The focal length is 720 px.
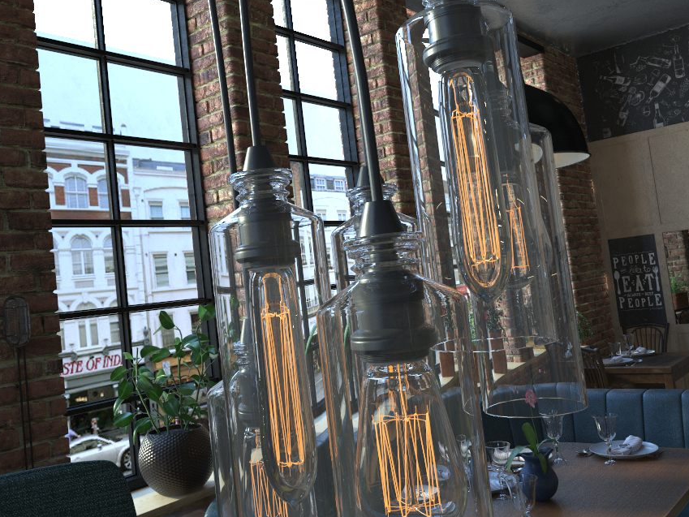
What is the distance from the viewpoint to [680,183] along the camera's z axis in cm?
612

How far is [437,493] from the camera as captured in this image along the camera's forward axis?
0.34m

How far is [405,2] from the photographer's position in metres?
4.23

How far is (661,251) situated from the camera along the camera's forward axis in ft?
20.4

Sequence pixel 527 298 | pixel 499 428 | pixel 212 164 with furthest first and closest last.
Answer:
pixel 499 428 > pixel 212 164 > pixel 527 298

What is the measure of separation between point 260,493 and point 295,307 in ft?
0.38

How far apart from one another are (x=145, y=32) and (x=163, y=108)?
334 mm

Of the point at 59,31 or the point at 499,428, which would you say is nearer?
the point at 59,31

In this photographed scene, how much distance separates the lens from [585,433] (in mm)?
3725

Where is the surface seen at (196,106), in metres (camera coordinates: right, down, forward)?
(-0.66, -0.67, 3.11)

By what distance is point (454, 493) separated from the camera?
340mm

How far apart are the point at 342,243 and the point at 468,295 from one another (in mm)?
107

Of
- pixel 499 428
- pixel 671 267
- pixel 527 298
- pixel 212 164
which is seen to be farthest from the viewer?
pixel 671 267

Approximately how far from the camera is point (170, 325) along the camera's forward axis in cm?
277

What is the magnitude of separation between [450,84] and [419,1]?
14.1ft

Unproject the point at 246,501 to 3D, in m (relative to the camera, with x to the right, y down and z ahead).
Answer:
(-0.06, 0.15, 0.45)

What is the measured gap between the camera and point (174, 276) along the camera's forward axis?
2.97 metres

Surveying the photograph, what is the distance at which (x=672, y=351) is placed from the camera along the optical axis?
20.4ft

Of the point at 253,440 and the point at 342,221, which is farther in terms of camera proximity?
the point at 342,221

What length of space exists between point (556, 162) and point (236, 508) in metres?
2.64

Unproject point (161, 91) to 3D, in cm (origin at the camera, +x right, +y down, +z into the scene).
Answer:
(-79, -72, 302)

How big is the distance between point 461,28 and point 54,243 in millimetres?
2386

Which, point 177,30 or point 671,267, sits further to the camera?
point 671,267
